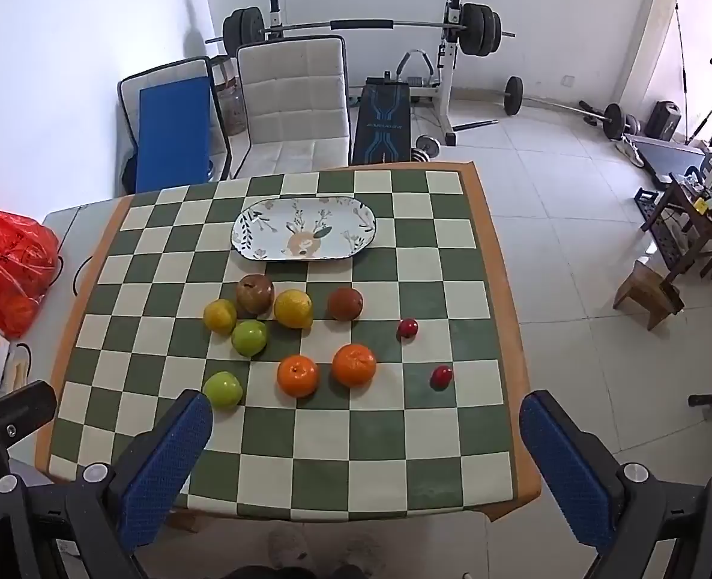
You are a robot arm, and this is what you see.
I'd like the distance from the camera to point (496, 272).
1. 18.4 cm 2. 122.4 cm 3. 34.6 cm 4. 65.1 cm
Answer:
4
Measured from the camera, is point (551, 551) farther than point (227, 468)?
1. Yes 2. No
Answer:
1
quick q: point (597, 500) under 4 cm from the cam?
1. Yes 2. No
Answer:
2
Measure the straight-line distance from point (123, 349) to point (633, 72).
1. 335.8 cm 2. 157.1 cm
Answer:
1
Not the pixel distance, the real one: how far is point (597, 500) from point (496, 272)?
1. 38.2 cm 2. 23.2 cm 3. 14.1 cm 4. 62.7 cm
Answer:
4
